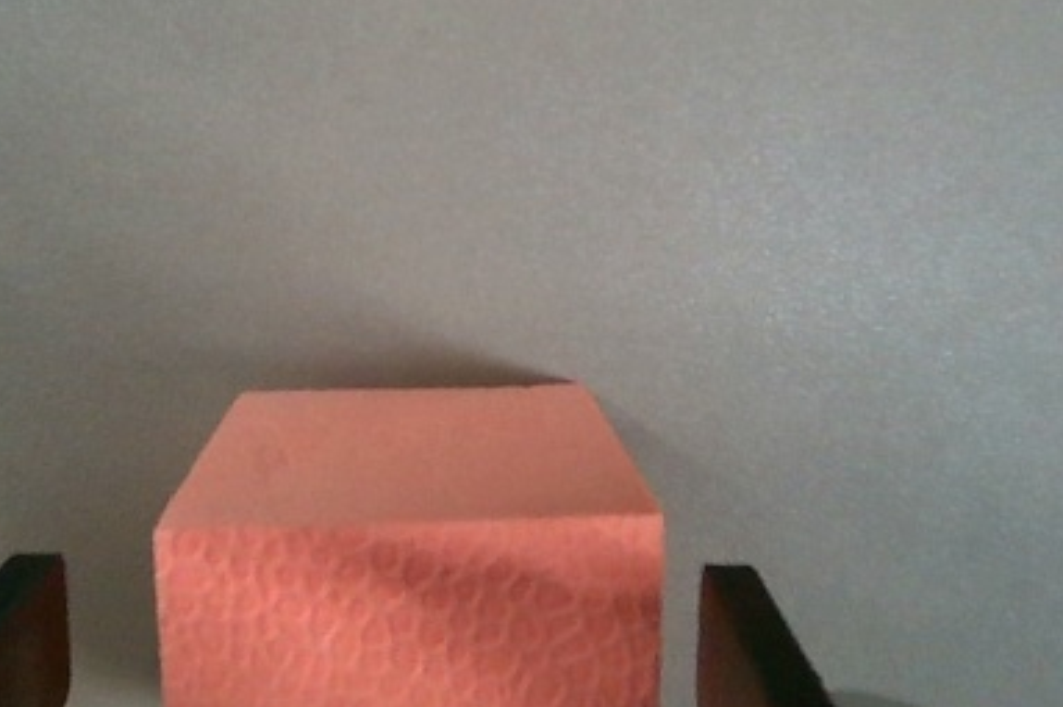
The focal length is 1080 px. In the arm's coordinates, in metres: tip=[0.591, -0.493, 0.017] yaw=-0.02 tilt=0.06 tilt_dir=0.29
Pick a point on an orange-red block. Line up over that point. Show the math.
Orange-red block: pixel (412, 630)
Going straight down, the gripper lands at: (385, 617)
Offset right in the image ≈ 0.004 m
Offset up in the image ≈ 0.016 m
Image right, in the arm's axes = (cos(yaw), sin(yaw)) = (cos(-0.02), sin(-0.02)) = (1.000, -0.020)
Image up, in the arm's axes = (-sin(yaw), cos(yaw)) = (0.020, 1.000)
Move = offset right · image right + offset up · image up = 0.004 · (1.000, -0.020) + 0.016 · (0.020, 1.000) = (0.004, 0.016) m
New position = tip + move = (0.591, -0.493) + (0.004, 0.016) = (0.595, -0.477) m
Length of the move = √(0.004² + 0.016²) = 0.016 m
Lined up before moving (within 0.02 m)? 0.016 < 0.02, so yes
